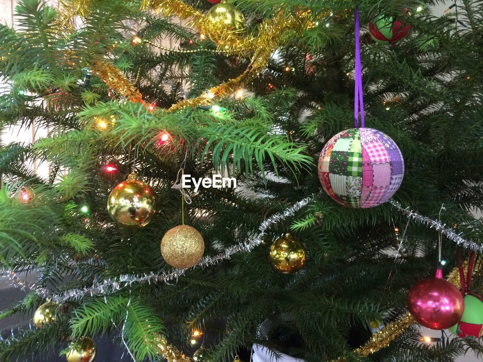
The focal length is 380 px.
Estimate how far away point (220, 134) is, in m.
0.343
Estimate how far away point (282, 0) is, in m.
0.393
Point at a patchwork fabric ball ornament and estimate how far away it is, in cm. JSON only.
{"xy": [360, 155], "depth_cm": 40.9}
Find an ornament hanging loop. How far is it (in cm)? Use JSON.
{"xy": [358, 79], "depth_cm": 44.6}
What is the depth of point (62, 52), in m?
0.374
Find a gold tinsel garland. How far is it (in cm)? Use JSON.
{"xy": [116, 80], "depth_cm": 46.6}
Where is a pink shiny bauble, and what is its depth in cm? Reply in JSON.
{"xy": [436, 302], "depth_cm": 48.7}
